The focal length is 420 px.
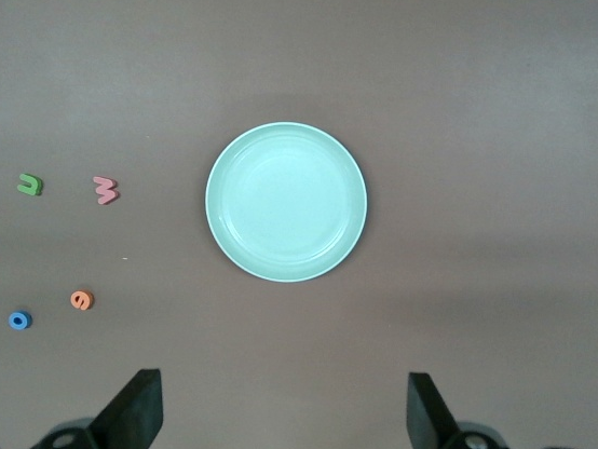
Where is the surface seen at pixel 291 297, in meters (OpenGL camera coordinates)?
(-0.009, -0.098, -0.562)

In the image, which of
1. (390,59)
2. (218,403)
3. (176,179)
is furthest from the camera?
(218,403)

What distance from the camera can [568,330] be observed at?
0.552 meters

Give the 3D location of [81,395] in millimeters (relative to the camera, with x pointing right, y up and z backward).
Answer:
(-312, -246, -604)

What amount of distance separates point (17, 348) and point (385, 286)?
1.705 ft

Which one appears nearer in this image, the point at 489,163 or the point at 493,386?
the point at 489,163

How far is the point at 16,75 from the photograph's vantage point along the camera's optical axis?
527mm

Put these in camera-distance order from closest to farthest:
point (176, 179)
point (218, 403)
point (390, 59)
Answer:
point (390, 59) < point (176, 179) < point (218, 403)

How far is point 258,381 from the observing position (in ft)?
1.926

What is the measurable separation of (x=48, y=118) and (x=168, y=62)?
0.558 feet

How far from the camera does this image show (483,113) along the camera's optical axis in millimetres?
510

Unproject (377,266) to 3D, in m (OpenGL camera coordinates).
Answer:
(0.104, -0.055, -0.549)

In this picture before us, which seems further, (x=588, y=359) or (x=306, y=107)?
(x=588, y=359)

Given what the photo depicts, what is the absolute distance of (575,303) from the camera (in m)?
0.545

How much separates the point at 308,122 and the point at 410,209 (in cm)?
17.2

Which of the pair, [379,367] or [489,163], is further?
[379,367]

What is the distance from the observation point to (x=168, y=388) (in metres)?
0.596

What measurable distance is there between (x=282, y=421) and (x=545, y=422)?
378mm

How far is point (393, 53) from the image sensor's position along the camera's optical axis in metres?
0.503

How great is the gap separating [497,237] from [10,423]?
2.417ft

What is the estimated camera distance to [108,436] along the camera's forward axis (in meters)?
0.114

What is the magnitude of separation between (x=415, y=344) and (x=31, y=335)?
0.532 metres

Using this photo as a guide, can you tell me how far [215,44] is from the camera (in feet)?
1.674
